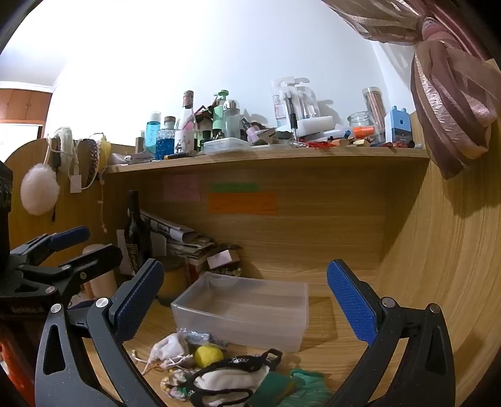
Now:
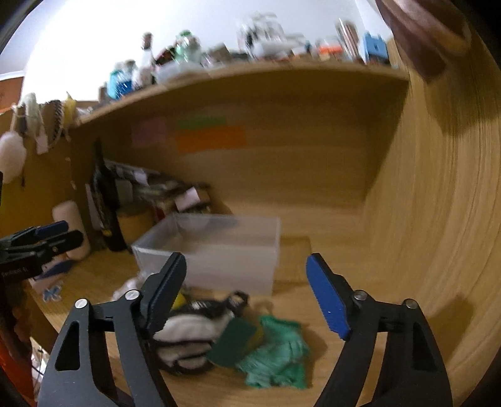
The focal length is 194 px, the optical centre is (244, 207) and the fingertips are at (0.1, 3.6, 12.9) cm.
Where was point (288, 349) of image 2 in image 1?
[315, 394]
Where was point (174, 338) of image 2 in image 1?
[216, 387]
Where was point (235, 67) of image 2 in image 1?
[281, 150]
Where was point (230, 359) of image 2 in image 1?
[267, 404]
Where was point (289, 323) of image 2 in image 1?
[314, 374]
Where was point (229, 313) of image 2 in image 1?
[265, 367]
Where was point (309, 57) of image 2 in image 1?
[346, 142]
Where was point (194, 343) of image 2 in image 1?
[234, 392]
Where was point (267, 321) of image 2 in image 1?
[297, 373]
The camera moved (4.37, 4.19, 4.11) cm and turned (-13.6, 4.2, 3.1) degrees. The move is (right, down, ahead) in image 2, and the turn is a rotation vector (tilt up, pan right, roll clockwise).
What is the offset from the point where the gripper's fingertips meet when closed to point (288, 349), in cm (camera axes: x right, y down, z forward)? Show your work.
Same point in image 1: (315, 394)
Lens distortion: too large to triangulate
Depth by eye ≈ 15.9 cm
Right of the camera ≈ 4.6 cm
Down from the camera ≈ 15.0 cm
Offset = (right, down, depth) − fingertips = (4.6, 15.0, 15.9) − (0.1, 3.6, 12.9) = (4.5, 11.4, 3.0) cm
Would closing now pinch that exact spot? no
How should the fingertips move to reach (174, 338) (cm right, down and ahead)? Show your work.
Same point in image 1: (216, 387)
Lens distortion: too large to triangulate
Depth by eye ≈ 18.1 cm
Right of the camera ≈ -8.4 cm
Down from the camera ≈ 15.7 cm
Offset = (right, down, depth) − fingertips = (-8.4, 15.7, 18.1) − (0.1, 3.6, 12.9) = (-8.5, 12.1, 5.2) cm
Would closing now pinch that exact spot? no
